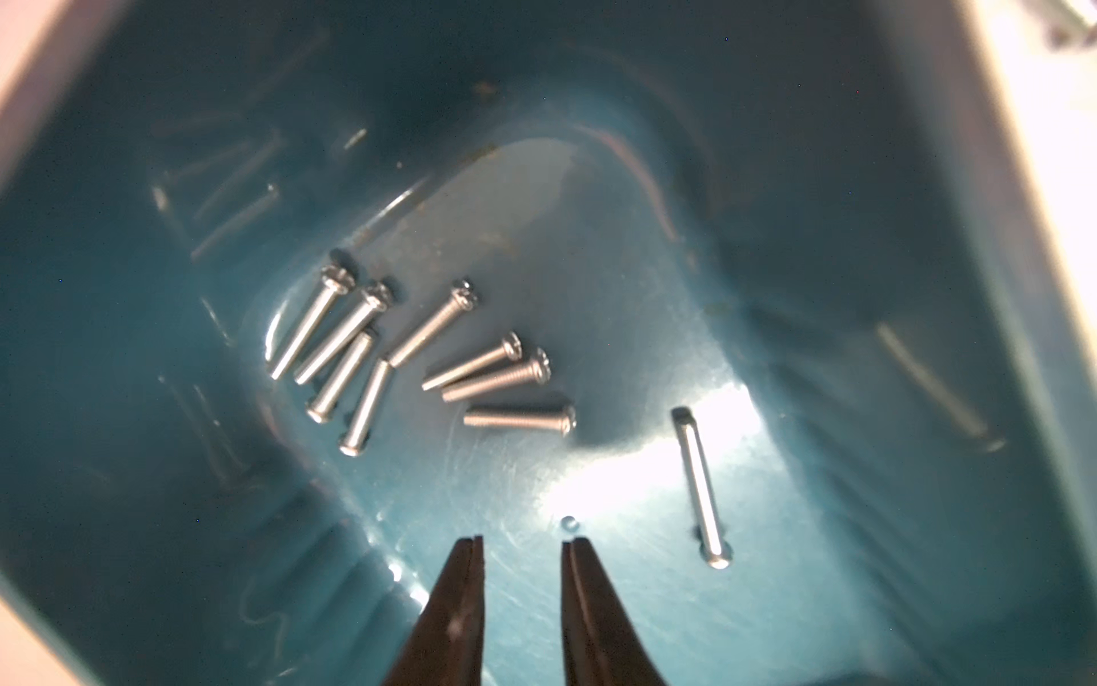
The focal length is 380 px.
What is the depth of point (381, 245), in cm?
11.0
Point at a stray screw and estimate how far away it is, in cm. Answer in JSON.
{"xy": [463, 301], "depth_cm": 11.2}
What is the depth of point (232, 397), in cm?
11.8
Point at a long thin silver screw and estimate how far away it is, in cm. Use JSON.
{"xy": [535, 370], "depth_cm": 11.4}
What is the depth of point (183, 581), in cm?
9.9
